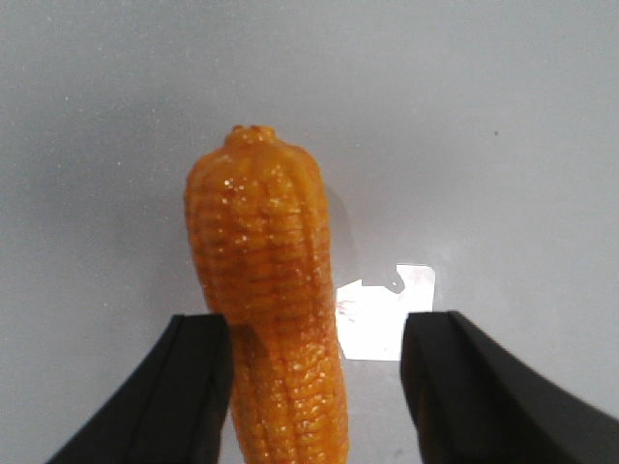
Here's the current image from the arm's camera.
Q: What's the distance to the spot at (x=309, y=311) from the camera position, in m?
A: 0.138 m
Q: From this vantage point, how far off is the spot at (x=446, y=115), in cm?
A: 17.2 cm
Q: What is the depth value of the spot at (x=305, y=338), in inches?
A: 5.5 in
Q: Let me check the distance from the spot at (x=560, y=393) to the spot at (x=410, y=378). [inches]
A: 1.3 in
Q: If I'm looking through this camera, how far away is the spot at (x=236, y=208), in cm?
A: 13.0 cm
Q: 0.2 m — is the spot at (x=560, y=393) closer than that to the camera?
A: Yes
